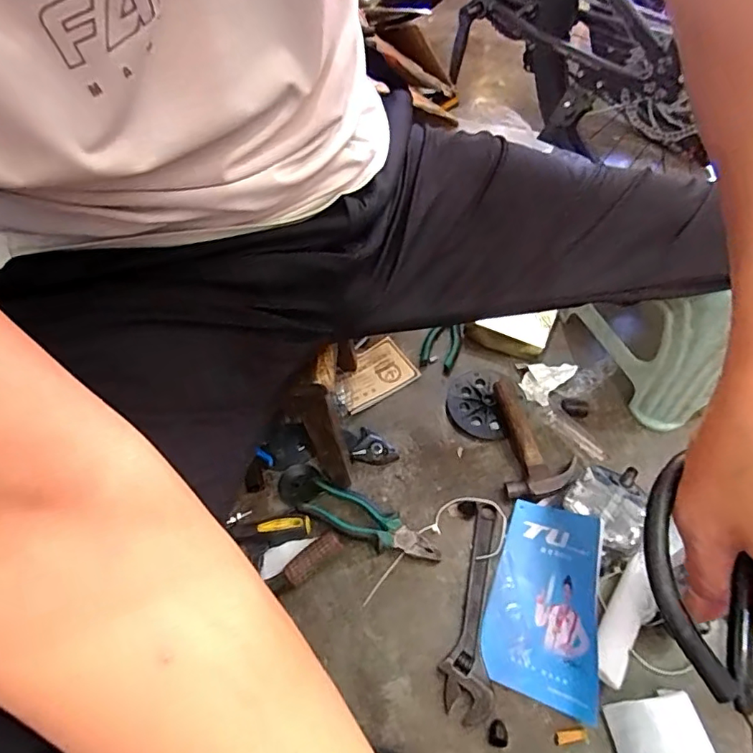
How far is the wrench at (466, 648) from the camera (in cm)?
61.4
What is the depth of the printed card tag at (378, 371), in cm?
80.9
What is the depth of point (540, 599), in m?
0.54
